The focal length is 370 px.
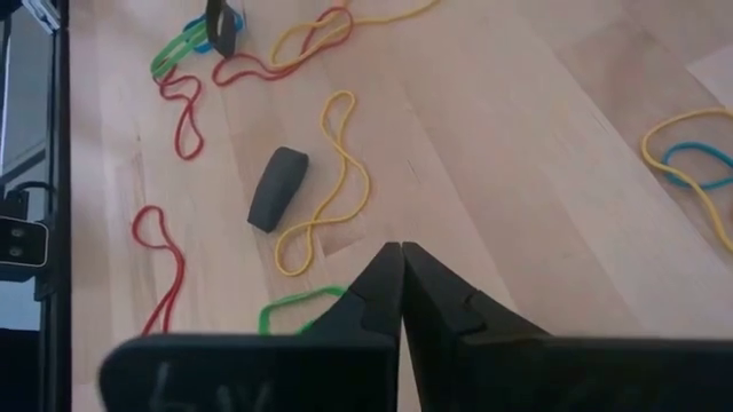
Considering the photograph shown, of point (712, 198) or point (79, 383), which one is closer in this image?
point (712, 198)

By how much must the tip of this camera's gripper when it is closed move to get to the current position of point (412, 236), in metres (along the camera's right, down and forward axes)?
(0.020, 0.001, 0.120)

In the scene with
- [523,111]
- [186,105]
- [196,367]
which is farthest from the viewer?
[186,105]

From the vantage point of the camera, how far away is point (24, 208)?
337mm

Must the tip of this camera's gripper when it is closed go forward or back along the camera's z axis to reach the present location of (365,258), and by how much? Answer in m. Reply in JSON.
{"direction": "forward", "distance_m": 0.126}

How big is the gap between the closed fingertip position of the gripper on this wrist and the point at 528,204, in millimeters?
133

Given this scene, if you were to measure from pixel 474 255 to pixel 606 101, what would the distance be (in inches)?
4.64

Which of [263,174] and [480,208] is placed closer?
[480,208]

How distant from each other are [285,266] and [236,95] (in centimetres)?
16.3

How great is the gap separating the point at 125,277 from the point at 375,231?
0.700ft

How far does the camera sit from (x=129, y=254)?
30.6 centimetres

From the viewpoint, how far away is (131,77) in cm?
38.5

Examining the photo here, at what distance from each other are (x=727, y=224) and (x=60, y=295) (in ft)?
1.510

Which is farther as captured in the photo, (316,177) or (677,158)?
(316,177)

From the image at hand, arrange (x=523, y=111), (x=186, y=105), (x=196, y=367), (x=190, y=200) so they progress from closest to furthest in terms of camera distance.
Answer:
(x=196, y=367) → (x=523, y=111) → (x=190, y=200) → (x=186, y=105)

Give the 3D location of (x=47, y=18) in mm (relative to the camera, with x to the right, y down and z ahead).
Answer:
(-399, -234, 468)

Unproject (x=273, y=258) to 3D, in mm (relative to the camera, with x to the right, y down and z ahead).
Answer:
(-63, 38, 258)

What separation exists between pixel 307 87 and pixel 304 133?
1.62 inches

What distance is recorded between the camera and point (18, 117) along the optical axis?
1.416 ft

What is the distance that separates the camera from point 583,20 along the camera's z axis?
0.768 feet

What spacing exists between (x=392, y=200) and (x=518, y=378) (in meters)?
0.196

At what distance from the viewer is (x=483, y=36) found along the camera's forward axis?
0.256 metres

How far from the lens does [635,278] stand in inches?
7.20

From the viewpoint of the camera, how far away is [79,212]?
0.346 meters

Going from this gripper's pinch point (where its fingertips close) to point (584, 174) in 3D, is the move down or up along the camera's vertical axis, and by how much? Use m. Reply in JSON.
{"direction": "up", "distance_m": 0.035}

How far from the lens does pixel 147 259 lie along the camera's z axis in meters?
0.298

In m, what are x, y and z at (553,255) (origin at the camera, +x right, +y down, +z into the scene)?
(0.102, 0.028, 0.199)
